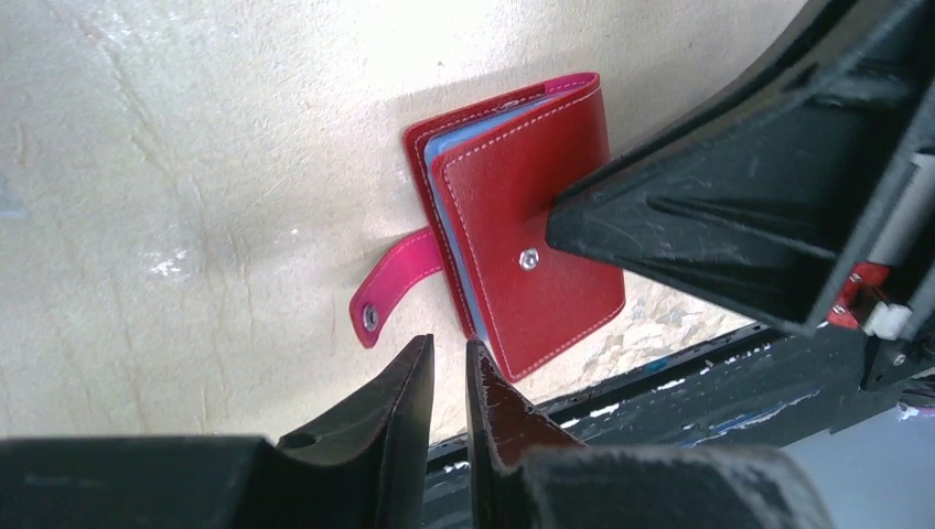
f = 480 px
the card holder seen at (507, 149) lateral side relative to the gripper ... Right.
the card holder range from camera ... 16.1 centimetres.
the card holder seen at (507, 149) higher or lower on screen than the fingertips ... Higher.
